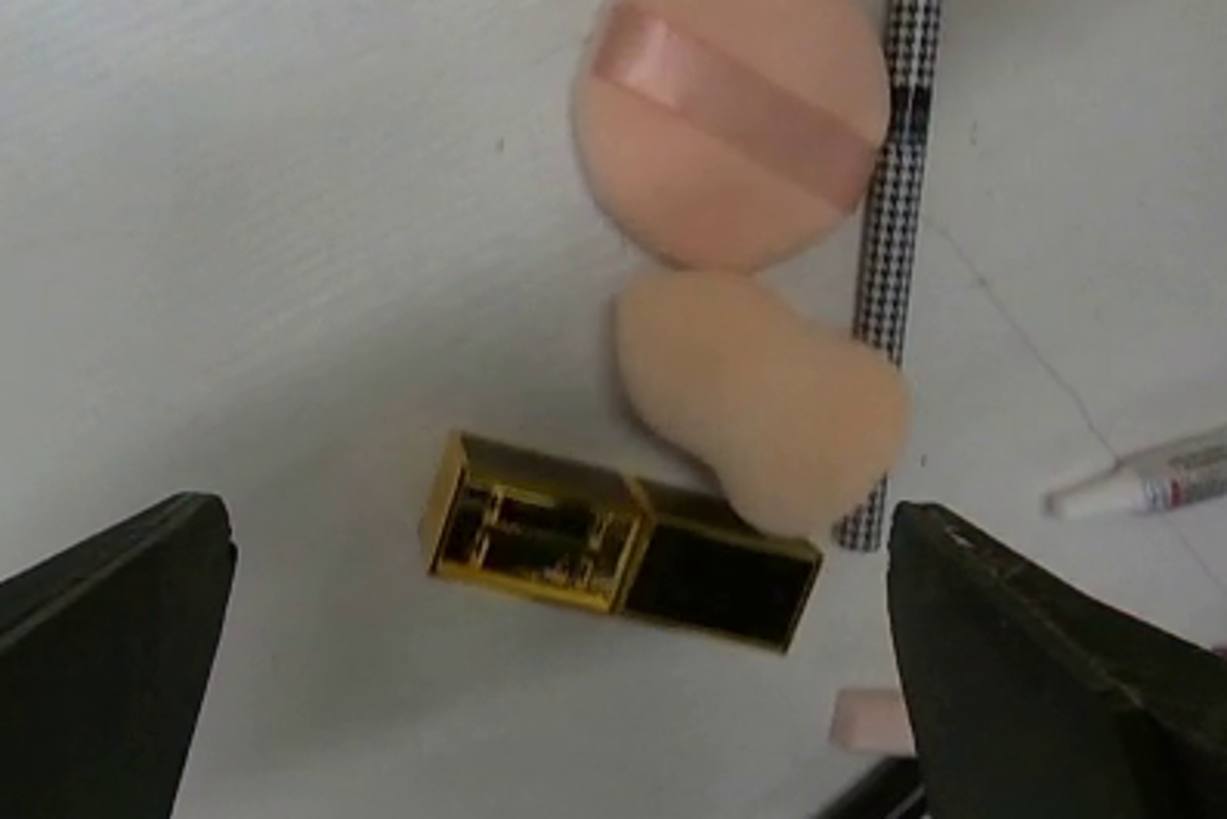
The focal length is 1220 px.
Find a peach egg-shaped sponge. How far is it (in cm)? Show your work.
Pixel: (761, 400)
Endpoints: (638, 276), (870, 489)
Apparent size = sqrt((870 - 638)**2 + (489 - 276)**2) = 315 px
Actual size ~ 5.7 cm
Distance = focal length * actual size / apparent size = 1220 * 5.7 / 315 = 22.1 cm
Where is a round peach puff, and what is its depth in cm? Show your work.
Pixel: (734, 125)
Endpoints: (576, 106), (888, 106)
Apparent size = 888 - 576 = 312 px
Actual size ~ 5.7 cm
Distance = focal length * actual size / apparent size = 1220 * 5.7 / 312 = 22.3 cm
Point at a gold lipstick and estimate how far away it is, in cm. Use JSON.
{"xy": [619, 545], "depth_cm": 22.7}
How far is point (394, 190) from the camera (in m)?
0.222
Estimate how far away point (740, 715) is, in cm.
26.7
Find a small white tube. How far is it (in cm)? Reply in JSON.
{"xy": [1197, 465], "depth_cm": 26.4}
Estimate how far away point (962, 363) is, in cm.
25.4
